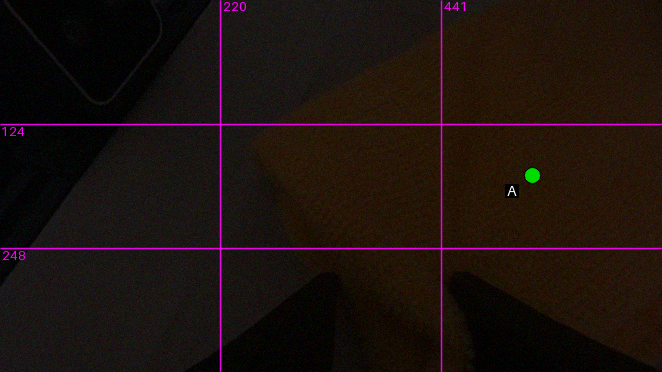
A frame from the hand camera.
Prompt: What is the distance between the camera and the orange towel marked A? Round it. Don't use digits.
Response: Five inches

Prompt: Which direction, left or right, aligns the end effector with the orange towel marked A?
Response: Right

